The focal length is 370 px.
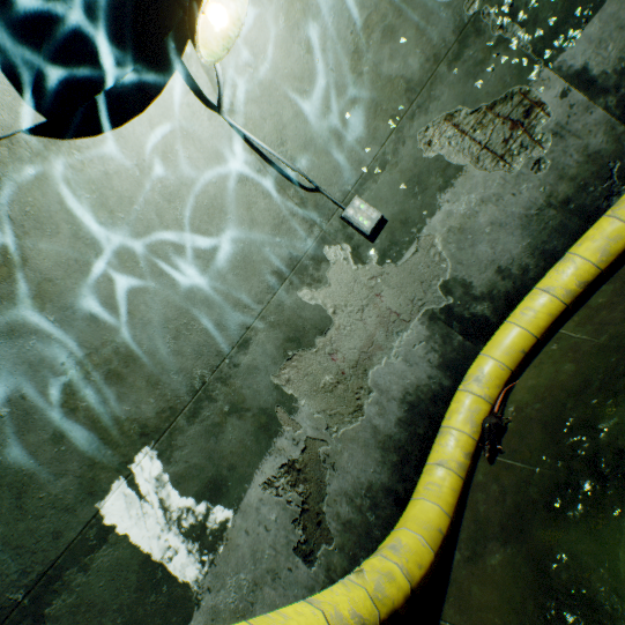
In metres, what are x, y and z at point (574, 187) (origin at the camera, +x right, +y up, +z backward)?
(2.92, 1.39, -4.36)

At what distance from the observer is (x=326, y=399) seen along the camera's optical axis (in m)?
4.10

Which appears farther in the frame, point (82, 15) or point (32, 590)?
point (32, 590)

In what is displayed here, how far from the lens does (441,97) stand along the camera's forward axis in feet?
13.9

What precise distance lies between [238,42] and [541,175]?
3496mm

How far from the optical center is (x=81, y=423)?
8.72 ft

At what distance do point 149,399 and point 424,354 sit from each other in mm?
3140

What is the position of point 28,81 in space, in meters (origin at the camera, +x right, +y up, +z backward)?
(-1.46, 1.19, -1.85)

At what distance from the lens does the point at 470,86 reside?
418 cm

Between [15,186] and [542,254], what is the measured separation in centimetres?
510

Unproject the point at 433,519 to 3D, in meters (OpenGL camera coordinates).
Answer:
(1.10, -1.89, -3.39)

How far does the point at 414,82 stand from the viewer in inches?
164

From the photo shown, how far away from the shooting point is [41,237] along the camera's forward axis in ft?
7.93

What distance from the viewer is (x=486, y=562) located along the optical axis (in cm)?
330

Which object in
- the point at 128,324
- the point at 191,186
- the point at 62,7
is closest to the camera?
the point at 62,7

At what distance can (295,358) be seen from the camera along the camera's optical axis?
163 inches

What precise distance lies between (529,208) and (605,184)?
0.77 m

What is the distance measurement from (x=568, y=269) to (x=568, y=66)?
208cm

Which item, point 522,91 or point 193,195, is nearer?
point 193,195

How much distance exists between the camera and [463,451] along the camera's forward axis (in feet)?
12.9

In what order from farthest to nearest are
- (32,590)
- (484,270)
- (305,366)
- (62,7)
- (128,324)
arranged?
(484,270) > (305,366) > (128,324) > (32,590) > (62,7)

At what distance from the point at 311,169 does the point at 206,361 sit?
7.90 ft
